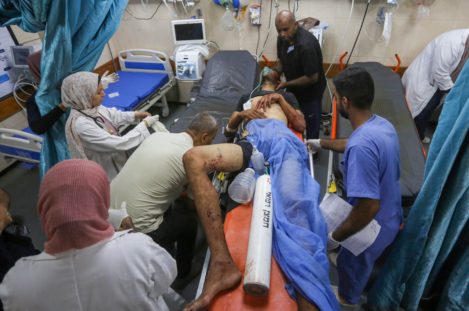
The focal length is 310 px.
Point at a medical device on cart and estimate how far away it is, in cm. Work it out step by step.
Pixel: (189, 58)
Opposite edges: (188, 19), (190, 80)
Size in the image = sqrt((190 - 188)^2 + (80 - 19)^2) = 61 px
Real size: about 65.1 cm
Distance = focal length * real size / size in the image = 310 * 65.1 / 61 = 330.8 cm
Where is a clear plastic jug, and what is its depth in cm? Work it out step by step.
Pixel: (243, 186)
Opposite edges: (236, 201), (251, 168)
Size in the image = sqrt((251 - 236)^2 + (201 - 168)^2) = 36 px
Real size: about 18.9 cm
Distance = focal length * real size / size in the image = 310 * 18.9 / 36 = 162.8 cm
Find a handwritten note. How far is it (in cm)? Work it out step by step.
Pixel: (339, 216)
Opposite edges: (322, 198), (369, 246)
Size in the image = sqrt((369 - 322)^2 + (246 - 198)^2) = 67 px
Real size: about 32.8 cm
Distance = focal length * real size / size in the image = 310 * 32.8 / 67 = 151.8 cm
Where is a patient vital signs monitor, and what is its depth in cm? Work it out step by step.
Pixel: (188, 31)
Opposite edges: (172, 30), (204, 33)
Size in the image = sqrt((204 - 172)^2 + (33 - 30)^2) = 32 px
Real size: about 34.2 cm
Distance = focal length * real size / size in the image = 310 * 34.2 / 32 = 331.3 cm
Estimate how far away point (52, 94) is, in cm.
190.1
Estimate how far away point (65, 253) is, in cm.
108.2
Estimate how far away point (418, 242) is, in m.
1.40
